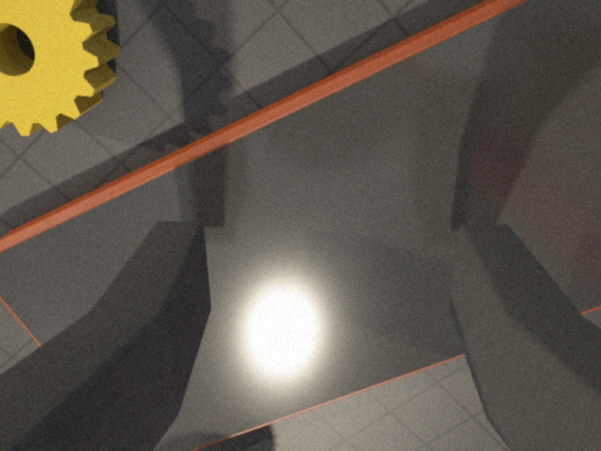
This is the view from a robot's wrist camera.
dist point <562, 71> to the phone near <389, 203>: 40 mm
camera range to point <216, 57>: 113 mm
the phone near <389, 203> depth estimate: 117 mm
